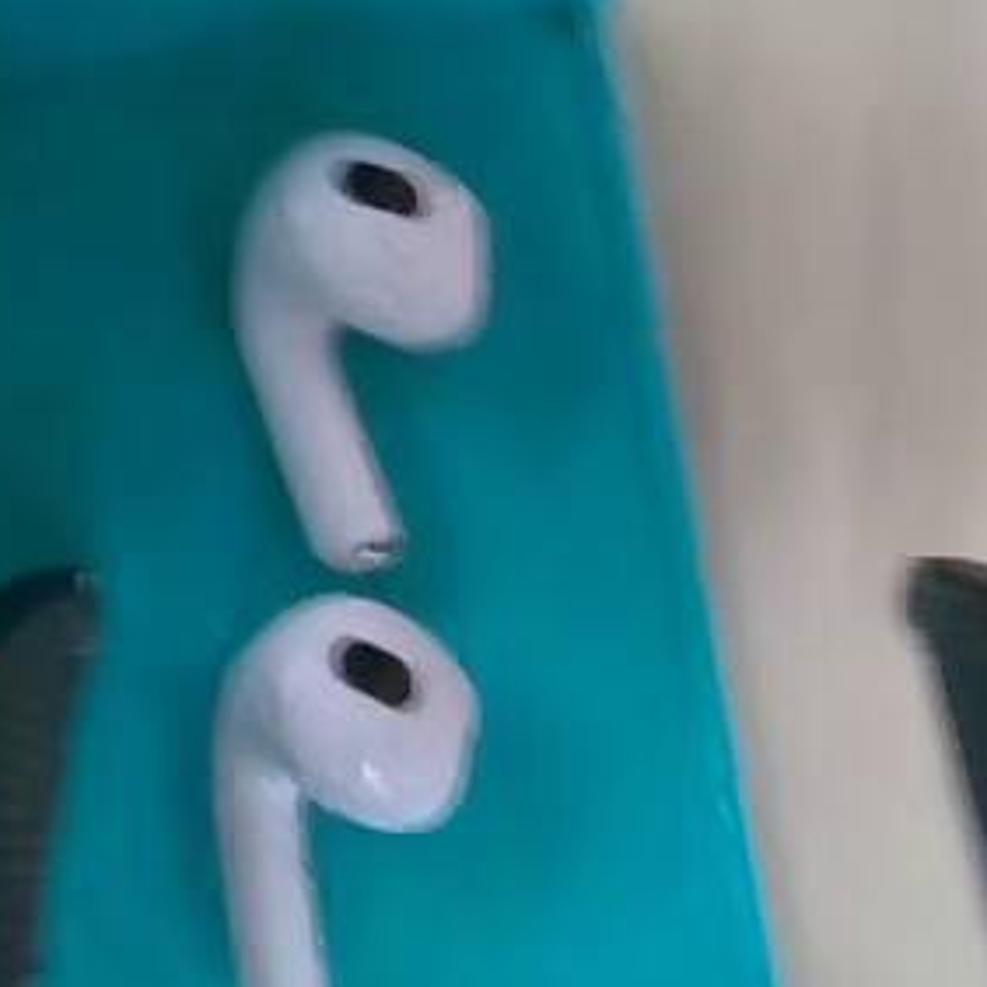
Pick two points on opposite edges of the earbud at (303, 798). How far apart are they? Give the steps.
Physical size ≈ 3.0 cm
Edge pixels: (227, 918), (416, 623)
Size in the image = √((416 − 227)² + (918 − 623)²) = 350 px
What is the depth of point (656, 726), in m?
0.126
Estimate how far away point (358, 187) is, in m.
0.114
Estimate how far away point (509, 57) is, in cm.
12.9
